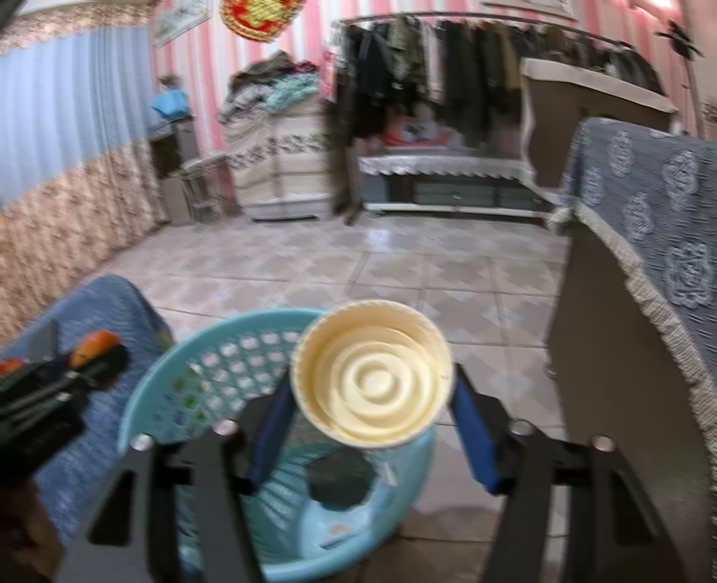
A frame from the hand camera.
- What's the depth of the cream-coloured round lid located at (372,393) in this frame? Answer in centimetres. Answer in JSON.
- {"value_cm": 11.0}
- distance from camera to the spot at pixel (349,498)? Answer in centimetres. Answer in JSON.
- {"value_cm": 30.8}
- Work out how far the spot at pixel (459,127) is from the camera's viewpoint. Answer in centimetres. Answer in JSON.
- {"value_cm": 144.1}
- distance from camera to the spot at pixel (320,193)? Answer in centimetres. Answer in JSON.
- {"value_cm": 189.3}
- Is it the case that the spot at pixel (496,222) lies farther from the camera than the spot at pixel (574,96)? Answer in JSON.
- {"value": true}
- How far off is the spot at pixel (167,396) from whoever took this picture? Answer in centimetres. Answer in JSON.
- {"value_cm": 23.6}
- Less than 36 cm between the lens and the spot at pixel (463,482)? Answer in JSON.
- {"value": false}
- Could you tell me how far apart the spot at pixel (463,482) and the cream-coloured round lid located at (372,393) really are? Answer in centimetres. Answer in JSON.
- {"value_cm": 62.1}
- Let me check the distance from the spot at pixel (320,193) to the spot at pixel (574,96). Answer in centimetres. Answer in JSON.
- {"value_cm": 164.9}
